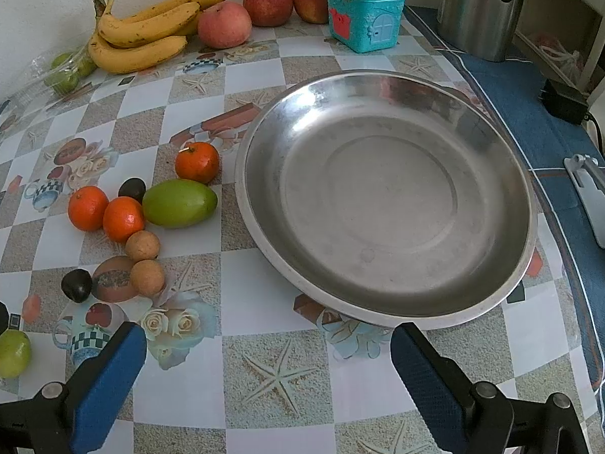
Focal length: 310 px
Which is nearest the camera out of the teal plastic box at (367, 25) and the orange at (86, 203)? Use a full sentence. Measured from the camera, the closer of the teal plastic box at (367, 25) and the orange at (86, 203) is the orange.
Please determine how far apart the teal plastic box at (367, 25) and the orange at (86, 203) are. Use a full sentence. The distance from the teal plastic box at (367, 25) to the orange at (86, 203) is 14 inches.
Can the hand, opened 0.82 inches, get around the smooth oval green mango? Nope.
